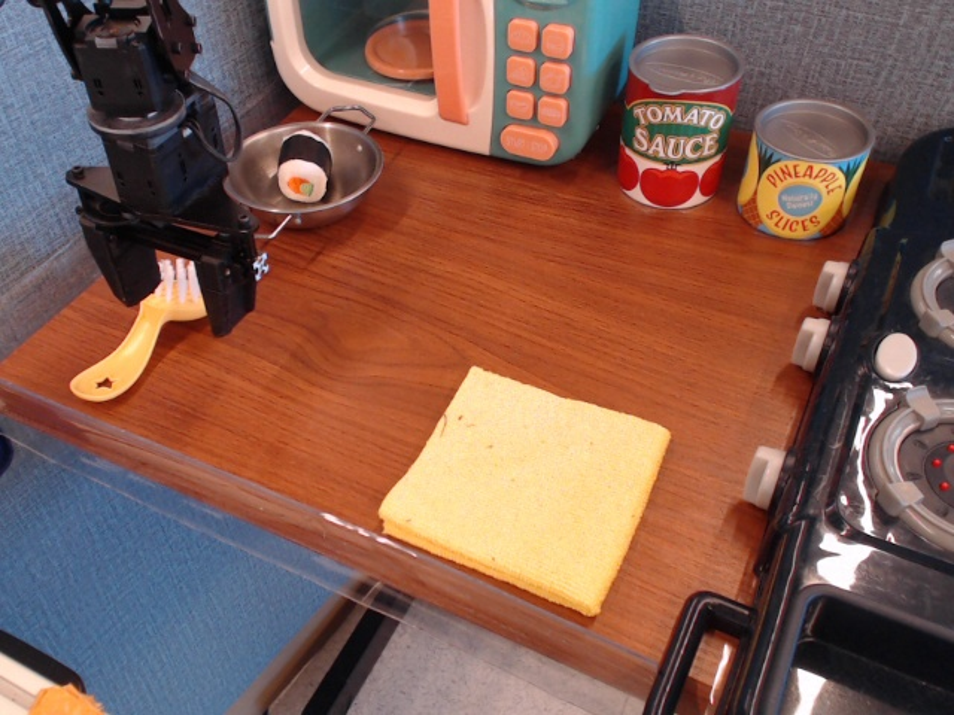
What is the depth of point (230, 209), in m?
0.405
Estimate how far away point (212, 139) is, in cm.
41.1
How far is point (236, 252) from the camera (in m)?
0.409
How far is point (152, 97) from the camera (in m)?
0.366
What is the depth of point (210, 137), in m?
0.410
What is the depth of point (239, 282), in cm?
41.9
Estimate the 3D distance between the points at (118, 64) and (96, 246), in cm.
10.5
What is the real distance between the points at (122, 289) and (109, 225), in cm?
3.6
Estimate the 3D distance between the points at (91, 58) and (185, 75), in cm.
3.7
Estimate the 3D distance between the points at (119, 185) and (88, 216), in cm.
3.6
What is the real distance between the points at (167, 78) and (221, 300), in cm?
9.9
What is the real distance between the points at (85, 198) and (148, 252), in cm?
4.0
